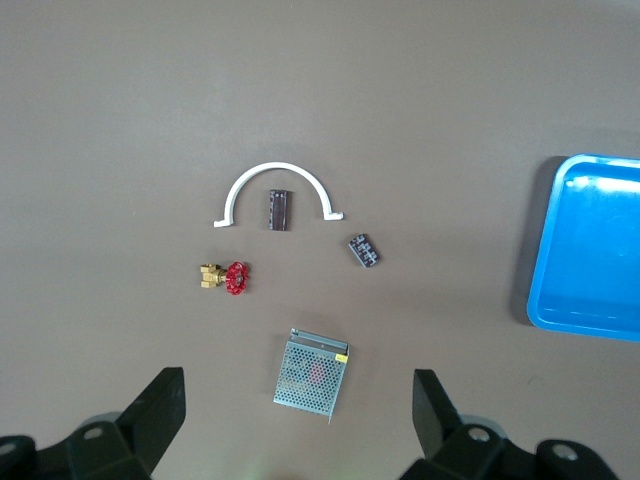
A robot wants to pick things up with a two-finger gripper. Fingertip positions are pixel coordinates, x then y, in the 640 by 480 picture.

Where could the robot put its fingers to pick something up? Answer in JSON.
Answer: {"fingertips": [[350, 257], [376, 241]]}

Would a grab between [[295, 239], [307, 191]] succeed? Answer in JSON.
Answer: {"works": false, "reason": "misses"}

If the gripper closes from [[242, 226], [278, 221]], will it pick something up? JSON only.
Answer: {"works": false, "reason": "finger_hits_object"}

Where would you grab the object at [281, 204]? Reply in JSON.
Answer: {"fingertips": [[265, 208], [293, 210]]}

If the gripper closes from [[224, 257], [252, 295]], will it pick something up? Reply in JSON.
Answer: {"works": true}

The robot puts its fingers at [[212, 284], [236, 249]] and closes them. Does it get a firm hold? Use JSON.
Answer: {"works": false, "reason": "slips"}

